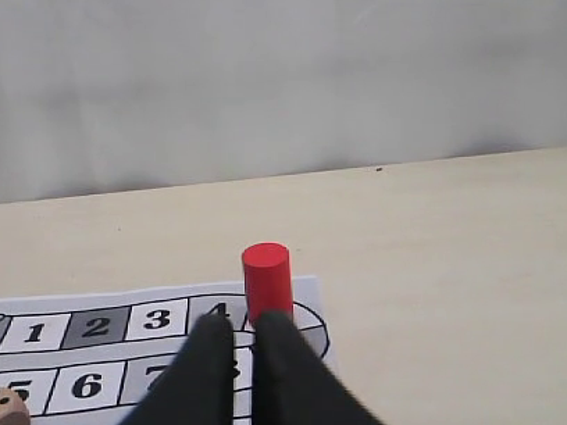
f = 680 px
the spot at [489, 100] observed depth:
733 mm.
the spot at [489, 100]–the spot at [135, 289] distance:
420 mm.
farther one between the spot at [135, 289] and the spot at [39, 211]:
The spot at [39, 211].
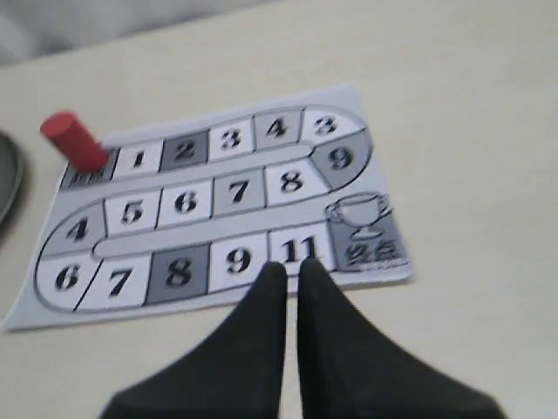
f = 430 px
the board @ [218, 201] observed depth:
357 mm.
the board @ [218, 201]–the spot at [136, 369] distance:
139 mm.
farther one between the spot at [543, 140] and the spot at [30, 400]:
The spot at [543, 140].
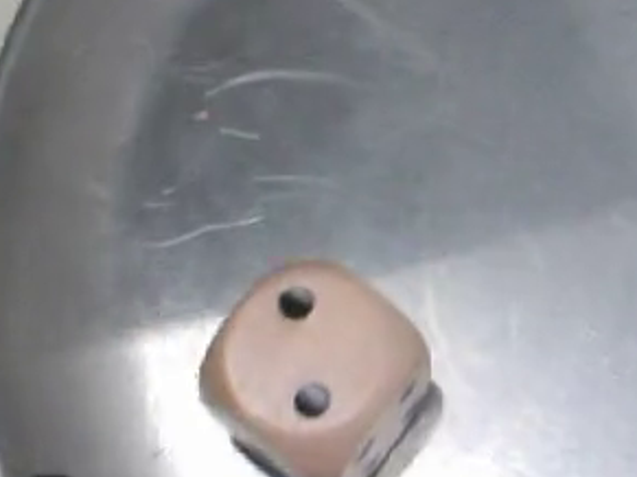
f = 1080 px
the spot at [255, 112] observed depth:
216 mm.
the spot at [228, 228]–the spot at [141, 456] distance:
46 mm.
